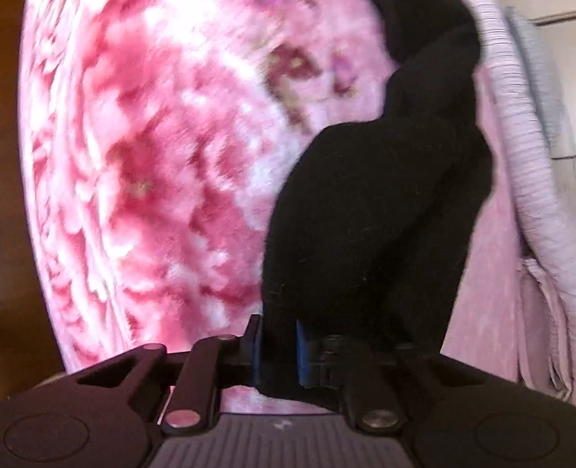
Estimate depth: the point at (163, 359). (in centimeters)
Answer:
around 8.6 centimeters
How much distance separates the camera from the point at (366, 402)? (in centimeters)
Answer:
around 6.6 centimeters
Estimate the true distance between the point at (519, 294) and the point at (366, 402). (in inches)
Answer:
around 36.2 inches
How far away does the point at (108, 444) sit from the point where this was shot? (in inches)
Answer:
around 1.8 inches
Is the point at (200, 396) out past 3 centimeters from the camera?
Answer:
yes
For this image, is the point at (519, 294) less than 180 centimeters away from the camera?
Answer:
yes
